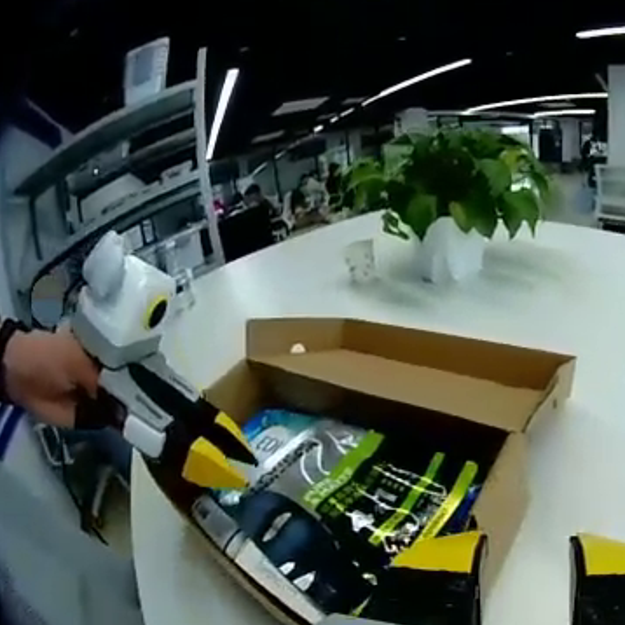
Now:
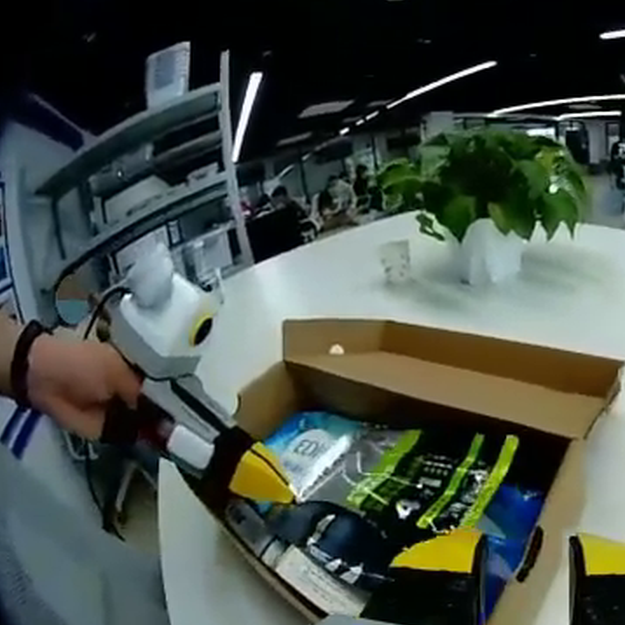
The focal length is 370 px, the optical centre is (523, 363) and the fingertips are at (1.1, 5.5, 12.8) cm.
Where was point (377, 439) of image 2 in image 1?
[339, 436]
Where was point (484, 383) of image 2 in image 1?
[437, 379]
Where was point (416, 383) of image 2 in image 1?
[371, 380]
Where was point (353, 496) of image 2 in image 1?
[310, 497]
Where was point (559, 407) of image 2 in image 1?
[504, 401]
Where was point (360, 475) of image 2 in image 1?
[319, 474]
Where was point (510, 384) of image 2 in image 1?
[462, 381]
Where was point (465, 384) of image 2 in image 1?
[418, 381]
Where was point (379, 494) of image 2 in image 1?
[336, 499]
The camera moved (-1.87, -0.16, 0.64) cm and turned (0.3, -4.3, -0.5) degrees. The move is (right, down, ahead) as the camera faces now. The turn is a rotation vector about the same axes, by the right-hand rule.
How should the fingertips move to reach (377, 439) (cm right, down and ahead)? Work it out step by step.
In image 1: (339, 436)
Lens distortion: too large to triangulate
Depth by eye ≈ 25.0 cm
Right of the camera ≈ -10.5 cm
Down from the camera ≈ 5.5 cm
Offset = (right, down, depth) - fingertips = (-10.5, 5.5, 25.0) - (1.1, 5.5, 12.8) = (-11.6, 0.0, 12.2) cm
Between the fingers? no
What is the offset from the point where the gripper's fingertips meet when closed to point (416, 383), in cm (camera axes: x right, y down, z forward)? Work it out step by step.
In image 1: (371, 380)
Lens distortion: too large to triangulate
Depth by eye ≈ 29.2 cm
Right of the camera ≈ -8.7 cm
Down from the camera ≈ 1.6 cm
Offset = (right, down, depth) - fingertips = (-8.7, 1.6, 29.2) - (1.1, 5.5, 12.8) = (-9.8, -3.9, 16.4) cm
Between the fingers? no
